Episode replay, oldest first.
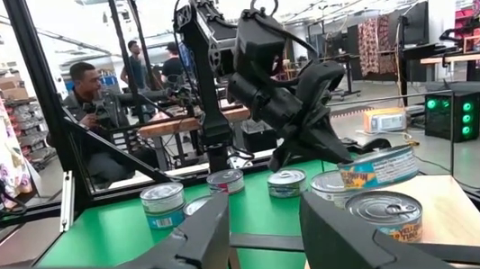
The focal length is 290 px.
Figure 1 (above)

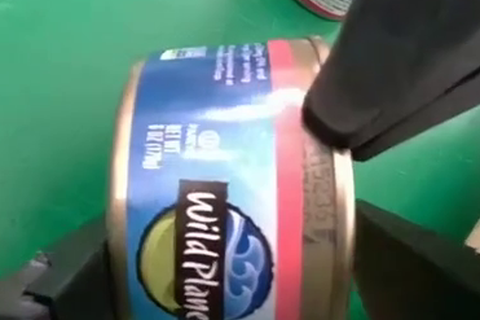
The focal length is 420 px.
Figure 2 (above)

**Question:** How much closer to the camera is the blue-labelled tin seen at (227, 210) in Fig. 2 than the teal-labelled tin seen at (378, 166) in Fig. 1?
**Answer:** 0.247 m

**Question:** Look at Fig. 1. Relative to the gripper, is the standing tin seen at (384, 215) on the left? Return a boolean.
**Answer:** False

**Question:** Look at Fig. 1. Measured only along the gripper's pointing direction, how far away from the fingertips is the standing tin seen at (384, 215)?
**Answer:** Approx. 0.193 m

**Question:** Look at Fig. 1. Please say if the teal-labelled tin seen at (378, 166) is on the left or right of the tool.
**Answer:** Right

